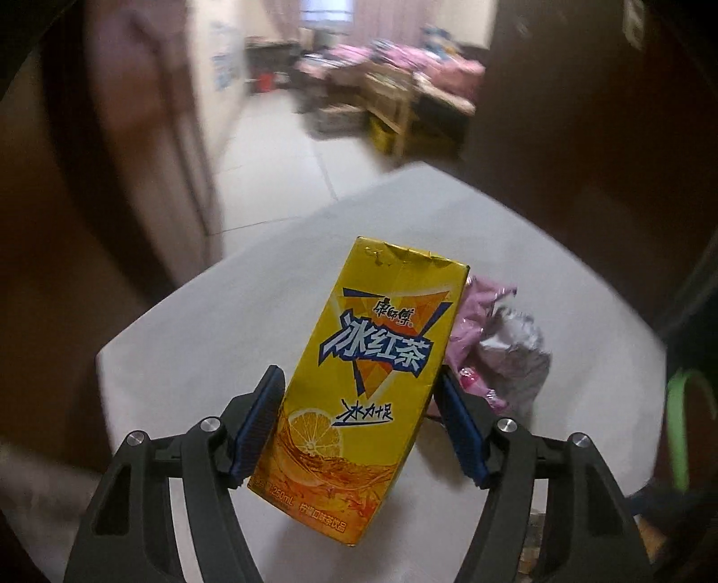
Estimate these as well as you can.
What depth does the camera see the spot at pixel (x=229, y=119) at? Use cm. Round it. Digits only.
162
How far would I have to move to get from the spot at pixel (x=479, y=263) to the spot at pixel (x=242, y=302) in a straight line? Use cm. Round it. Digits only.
25
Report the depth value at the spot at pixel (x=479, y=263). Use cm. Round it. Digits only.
29
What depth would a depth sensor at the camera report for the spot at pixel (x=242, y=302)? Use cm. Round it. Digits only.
24
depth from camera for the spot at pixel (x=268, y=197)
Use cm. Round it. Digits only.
110
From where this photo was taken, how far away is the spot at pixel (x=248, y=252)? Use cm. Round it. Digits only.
27
